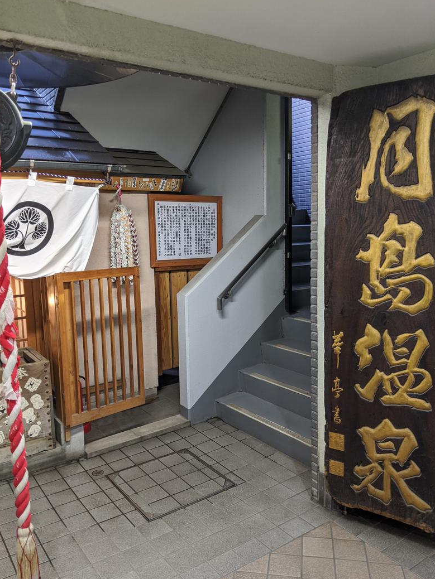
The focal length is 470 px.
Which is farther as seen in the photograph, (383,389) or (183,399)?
(183,399)

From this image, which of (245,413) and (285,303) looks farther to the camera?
(285,303)

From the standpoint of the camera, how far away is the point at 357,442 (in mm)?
3350

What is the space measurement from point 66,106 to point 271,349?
150 inches

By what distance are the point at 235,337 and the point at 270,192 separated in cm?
181

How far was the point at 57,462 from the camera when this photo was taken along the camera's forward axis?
450cm

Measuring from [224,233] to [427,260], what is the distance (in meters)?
3.81

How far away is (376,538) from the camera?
11.0 feet

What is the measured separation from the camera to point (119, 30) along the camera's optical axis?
2.44 m

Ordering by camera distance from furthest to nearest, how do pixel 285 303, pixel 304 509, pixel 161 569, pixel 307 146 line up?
pixel 307 146
pixel 285 303
pixel 304 509
pixel 161 569

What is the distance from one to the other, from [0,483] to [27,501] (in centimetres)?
301

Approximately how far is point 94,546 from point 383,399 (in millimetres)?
2300

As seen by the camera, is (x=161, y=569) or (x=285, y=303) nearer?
(x=161, y=569)

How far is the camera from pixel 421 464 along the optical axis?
10.1 feet

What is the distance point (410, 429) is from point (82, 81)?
463 centimetres

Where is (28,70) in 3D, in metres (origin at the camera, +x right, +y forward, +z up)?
(-1.97, 4.85, 2.29)

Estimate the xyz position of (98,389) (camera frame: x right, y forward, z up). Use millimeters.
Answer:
(-1235, 4811, -1030)

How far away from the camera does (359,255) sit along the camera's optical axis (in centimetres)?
319

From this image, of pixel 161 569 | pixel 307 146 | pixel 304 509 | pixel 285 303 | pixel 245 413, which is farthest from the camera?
pixel 307 146

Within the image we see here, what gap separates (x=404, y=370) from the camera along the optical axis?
308cm

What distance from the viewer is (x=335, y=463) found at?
11.4 ft

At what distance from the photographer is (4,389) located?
1694 millimetres

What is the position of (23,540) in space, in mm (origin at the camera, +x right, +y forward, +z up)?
(-717, 1716, -928)
